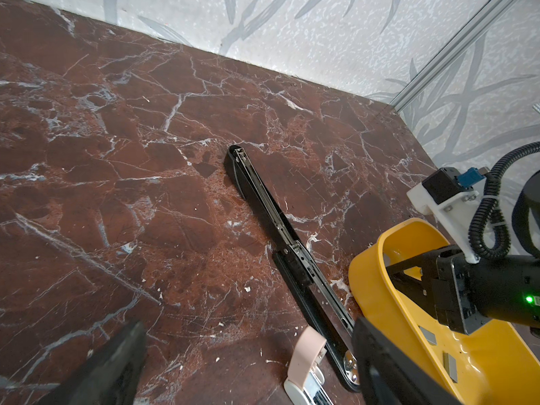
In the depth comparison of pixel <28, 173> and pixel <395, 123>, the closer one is pixel <28, 173>.
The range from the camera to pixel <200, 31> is 43 cm.
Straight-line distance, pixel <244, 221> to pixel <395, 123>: 61 cm.
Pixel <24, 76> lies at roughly 23 cm from the camera.
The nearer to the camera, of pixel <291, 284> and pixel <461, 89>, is pixel <291, 284>.
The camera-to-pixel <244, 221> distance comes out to 28 cm.
